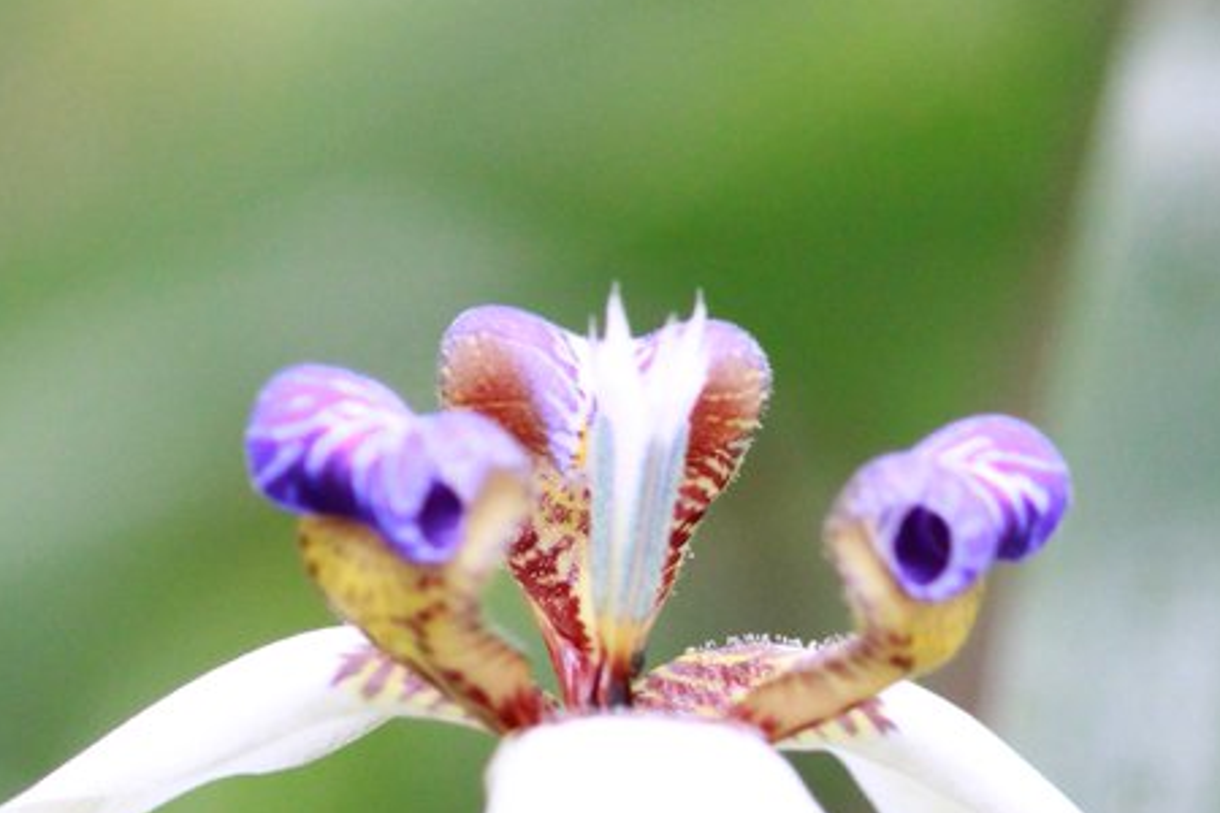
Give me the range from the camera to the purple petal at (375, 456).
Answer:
263 mm
